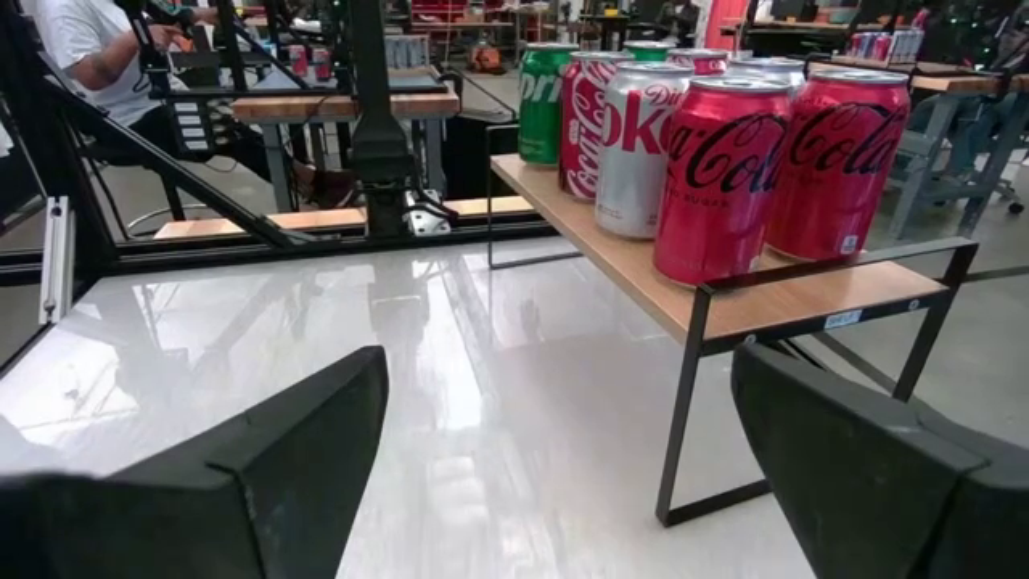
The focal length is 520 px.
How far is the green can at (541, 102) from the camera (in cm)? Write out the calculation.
True size ≈ 11.9 cm
Endpoints: (530, 163), (552, 44)
Size in the image = √((552 - 530)² + (163 - 44)²) = 121 px
Depth = focal length · true size / size in the image = 520 · 11.9 / 121 = 51.1 cm
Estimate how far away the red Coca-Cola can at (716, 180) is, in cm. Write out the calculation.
True size ≈ 5.7 cm
Endpoints: (668, 172), (771, 189)
Size in the image = √((771 - 668)² + (189 - 172)²) = 104 px
Depth = focal length · true size / size in the image = 520 · 5.7 / 104 = 28.5 cm
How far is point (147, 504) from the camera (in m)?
0.046
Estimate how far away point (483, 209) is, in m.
0.851
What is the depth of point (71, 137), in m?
0.590
